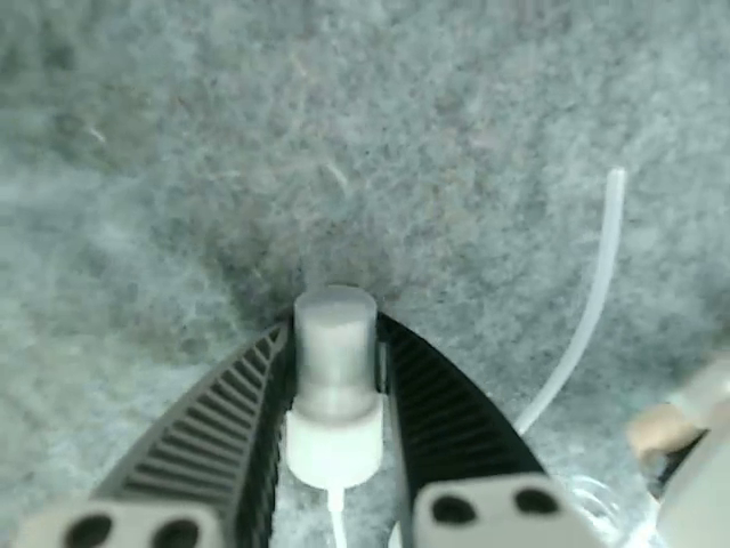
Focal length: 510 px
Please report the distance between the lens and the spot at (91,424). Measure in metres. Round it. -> Around 0.13 metres.
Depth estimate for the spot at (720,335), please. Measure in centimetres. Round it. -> Around 14 centimetres.
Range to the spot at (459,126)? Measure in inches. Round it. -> Around 4 inches.
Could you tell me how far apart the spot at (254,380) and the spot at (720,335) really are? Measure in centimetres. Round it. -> Around 13 centimetres.
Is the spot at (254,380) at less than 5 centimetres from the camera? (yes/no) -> No.
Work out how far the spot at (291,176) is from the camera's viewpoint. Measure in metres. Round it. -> Around 0.11 metres.
